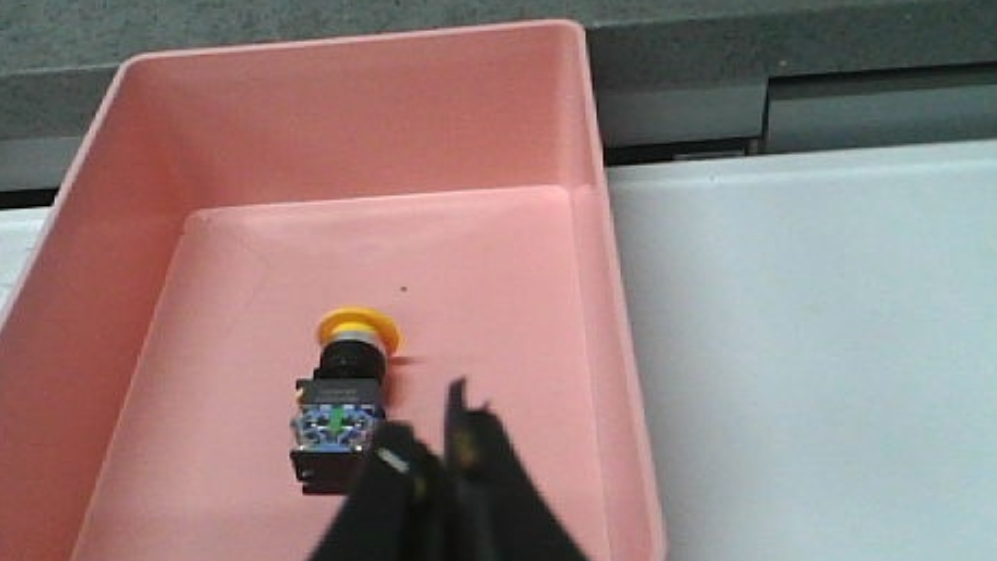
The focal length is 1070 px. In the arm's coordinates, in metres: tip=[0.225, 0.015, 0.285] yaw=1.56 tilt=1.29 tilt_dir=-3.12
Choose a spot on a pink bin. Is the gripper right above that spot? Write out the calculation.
Pink bin: pixel (105, 522)
Going straight down, the gripper lands: below the picture
Gap right in the picture ≈ -0.175 m
Gap up in the picture ≈ 0.213 m
Picture right, in the arm's axes = (cos(yaw), sin(yaw)) = (cos(1.56), sin(1.56)) = (0.011, 1.000)
Picture up, in the arm's axes = (-sin(yaw), cos(yaw)) = (-1.000, 0.011)
Move = gap right · picture right + gap up · picture up = -0.175 · (0.011, 1.000) + 0.213 · (-1.000, 0.011) = (-0.215, -0.173) m
Target = tip + move = (0.225, 0.015) + (-0.215, -0.173) = (0.010, -0.158) m
Distance to move = √((-0.215)² + (-0.173)²) = 0.276 m
Lined up (within 0.02 m)? 0.276 ≥ 0.02, so no
